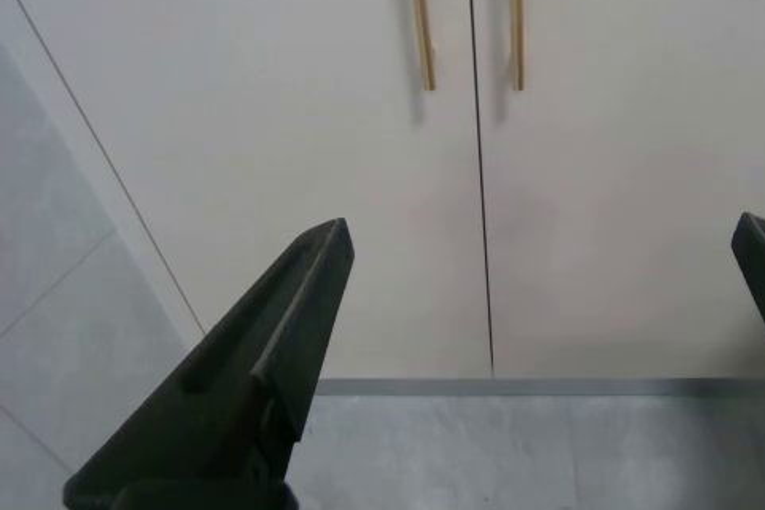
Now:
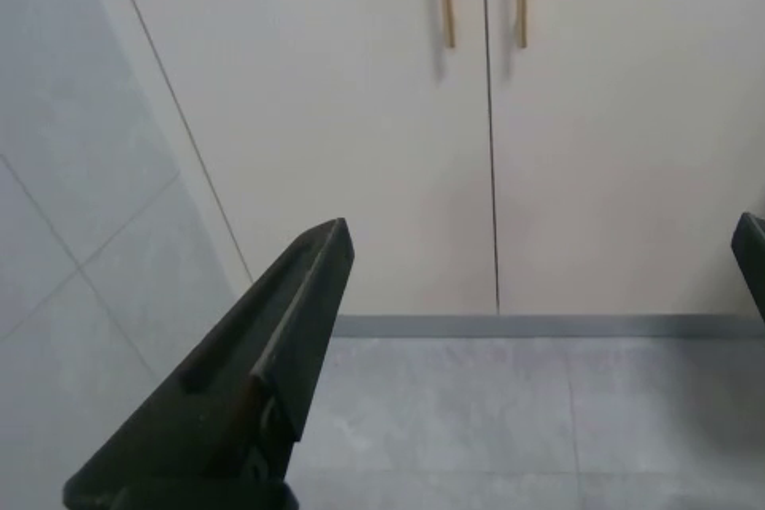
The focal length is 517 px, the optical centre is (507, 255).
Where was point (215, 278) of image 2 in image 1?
[164, 344]
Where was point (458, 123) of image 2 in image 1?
[442, 172]
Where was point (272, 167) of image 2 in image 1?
[223, 222]
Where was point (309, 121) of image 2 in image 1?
[262, 171]
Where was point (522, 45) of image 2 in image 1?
[518, 87]
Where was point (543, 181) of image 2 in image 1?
[544, 237]
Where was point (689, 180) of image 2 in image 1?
[717, 235]
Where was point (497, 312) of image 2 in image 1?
[491, 374]
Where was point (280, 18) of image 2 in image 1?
[219, 51]
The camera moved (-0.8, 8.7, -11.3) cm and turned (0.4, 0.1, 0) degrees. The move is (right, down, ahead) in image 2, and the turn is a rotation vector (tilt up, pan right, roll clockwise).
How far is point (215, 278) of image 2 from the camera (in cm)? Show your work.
Same point in image 1: (164, 344)
Lens distortion: small
With the camera's turn undone = (164, 344) rotated by (-0.4, -0.1, 0) degrees = (162, 348)
Parallax in y = 348 - 278 = 70 px
Pixels from centre = 348 - 255 = 93 px
Depth = (focal length * move down - pixels from centre * move ahead) / parallax = (517 * 8.7 - 93 * (-11.3)) / 70 = (4497.9 - (-1050.9)) / 70 = 5548.8 / 70 = 79.3 cm
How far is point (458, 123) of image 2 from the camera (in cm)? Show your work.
Same point in image 1: (442, 172)
Lens distortion: small
With the camera's turn undone = (442, 172) rotated by (-0.4, -0.1, 0) degrees = (441, 176)
Parallax in y = 176 - 123 = 53 px
Pixels from centre = 176 - 255 = -79 px
Depth = (focal length * move down - pixels from centre * move ahead) / parallax = (517 * 8.7 - (-79) * (-11.3)) / 53 = (4497.9 - 892.7) / 53 = 3605.2 / 53 = 68.0 cm
